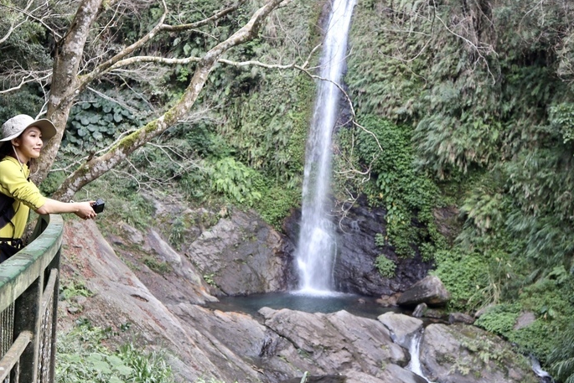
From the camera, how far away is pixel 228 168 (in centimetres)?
1606

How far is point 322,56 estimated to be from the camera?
53.8 ft

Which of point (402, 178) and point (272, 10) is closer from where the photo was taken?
point (272, 10)

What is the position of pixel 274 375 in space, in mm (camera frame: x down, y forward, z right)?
(2912, 9103, -200)

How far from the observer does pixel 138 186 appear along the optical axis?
13794 millimetres

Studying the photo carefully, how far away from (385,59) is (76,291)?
35.3 feet

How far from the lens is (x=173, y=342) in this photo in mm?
7806

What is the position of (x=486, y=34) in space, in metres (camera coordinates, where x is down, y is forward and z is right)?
(-3.74, 13.37, 4.76)

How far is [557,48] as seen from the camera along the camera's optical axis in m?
11.5

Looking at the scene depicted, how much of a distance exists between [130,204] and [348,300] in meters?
5.97

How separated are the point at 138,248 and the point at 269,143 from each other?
17.2ft

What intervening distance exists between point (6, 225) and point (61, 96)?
2659 millimetres

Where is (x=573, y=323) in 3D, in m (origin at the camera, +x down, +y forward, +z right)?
(2.35, 10.26, 5.13)

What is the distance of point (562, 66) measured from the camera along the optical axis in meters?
10.6

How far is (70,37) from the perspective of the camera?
5.21 meters

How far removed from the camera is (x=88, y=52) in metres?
13.1

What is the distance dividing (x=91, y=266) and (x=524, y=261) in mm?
8992

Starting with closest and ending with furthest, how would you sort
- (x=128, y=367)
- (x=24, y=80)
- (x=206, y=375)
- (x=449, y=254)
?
(x=128, y=367) → (x=206, y=375) → (x=24, y=80) → (x=449, y=254)

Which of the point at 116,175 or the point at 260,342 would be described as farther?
the point at 116,175

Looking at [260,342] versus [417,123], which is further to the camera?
[417,123]

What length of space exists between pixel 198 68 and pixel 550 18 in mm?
8428

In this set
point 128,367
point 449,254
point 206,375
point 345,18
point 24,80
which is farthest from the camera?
point 345,18

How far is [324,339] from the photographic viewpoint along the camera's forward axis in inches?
391
